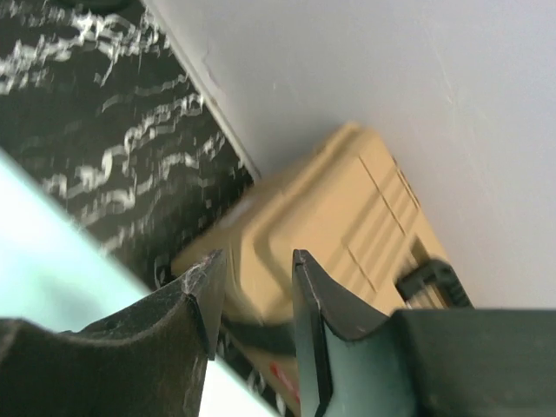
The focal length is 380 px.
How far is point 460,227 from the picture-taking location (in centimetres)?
46.7

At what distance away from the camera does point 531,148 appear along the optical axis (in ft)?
1.24

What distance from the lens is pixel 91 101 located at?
433mm

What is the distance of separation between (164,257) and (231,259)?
175mm

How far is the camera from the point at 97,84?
44.1 centimetres

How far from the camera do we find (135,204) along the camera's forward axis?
442 mm

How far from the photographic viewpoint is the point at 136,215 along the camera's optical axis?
0.44 m

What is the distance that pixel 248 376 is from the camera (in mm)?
497

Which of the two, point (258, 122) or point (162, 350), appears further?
point (258, 122)

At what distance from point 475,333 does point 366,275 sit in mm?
329

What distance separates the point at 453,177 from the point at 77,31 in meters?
0.47

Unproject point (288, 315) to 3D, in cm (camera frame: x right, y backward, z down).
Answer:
(0.9, -31.0, 8.9)

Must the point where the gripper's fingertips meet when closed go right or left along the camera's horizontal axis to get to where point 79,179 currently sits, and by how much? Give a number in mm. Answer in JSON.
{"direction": "left", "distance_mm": 208}

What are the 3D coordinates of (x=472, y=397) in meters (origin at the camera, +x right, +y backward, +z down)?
(0.015, -0.029, 0.015)

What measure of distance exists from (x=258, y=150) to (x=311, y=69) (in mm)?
156

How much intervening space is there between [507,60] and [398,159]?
0.15m

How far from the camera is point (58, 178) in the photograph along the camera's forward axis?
0.39 meters

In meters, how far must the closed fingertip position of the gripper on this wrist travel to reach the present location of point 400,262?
0.28

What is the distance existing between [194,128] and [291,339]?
0.33m

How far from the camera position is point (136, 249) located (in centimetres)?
43.4

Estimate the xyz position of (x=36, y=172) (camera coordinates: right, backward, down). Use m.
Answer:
(-0.248, -0.381, -0.037)

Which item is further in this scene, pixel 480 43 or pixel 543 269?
pixel 543 269

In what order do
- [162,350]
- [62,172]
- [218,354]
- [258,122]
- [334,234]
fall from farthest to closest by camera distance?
[258,122], [218,354], [62,172], [334,234], [162,350]

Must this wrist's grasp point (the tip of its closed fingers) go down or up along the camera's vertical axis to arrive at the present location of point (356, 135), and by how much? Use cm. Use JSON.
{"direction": "up", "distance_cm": 9.6}

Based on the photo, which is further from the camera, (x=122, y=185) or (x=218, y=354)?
(x=218, y=354)

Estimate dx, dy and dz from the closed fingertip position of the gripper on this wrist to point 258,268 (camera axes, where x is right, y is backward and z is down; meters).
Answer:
(-0.007, -0.160, 0.030)

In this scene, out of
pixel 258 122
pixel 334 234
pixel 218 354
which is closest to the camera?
pixel 334 234
